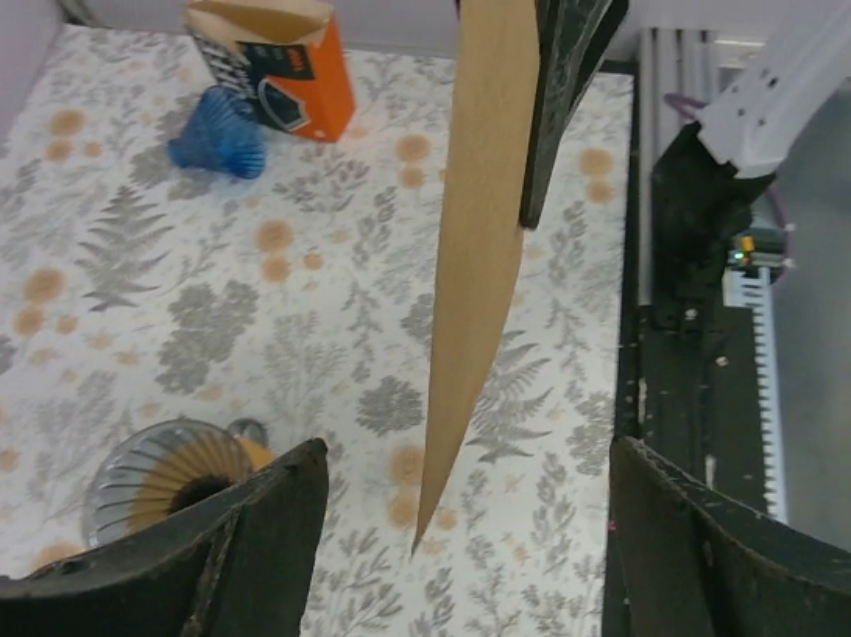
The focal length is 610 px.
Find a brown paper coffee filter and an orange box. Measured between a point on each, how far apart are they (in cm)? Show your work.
Brown paper coffee filter: pixel (480, 249), depth ≈ 12.9 cm
Orange box: pixel (275, 50), depth ≈ 57.1 cm
Difference in the image plane ≈ 33.8 cm
Depth difference = 57.1 - 12.9 = 44.2 cm
Straight-line distance = √(difference in the image plane² + depth difference²) = √(33.8² + 44.2²) = 55.6 cm
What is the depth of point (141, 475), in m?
0.408
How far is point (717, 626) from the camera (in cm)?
8.3
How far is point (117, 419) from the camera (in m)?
0.569
